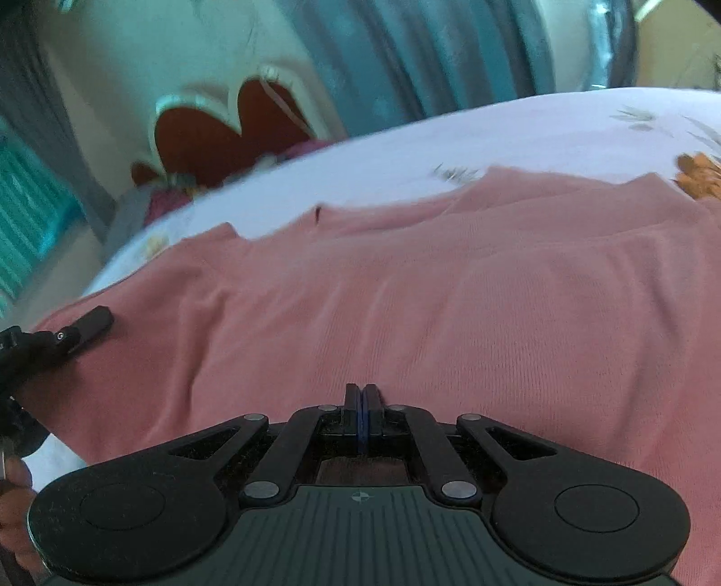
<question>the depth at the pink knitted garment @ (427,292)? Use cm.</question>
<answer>19.3 centimetres</answer>
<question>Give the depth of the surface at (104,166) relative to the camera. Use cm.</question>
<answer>150.6 centimetres</answer>
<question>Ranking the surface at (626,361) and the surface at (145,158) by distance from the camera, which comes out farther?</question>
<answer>The surface at (145,158)</answer>
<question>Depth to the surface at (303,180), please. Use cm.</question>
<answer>40.4 centimetres</answer>
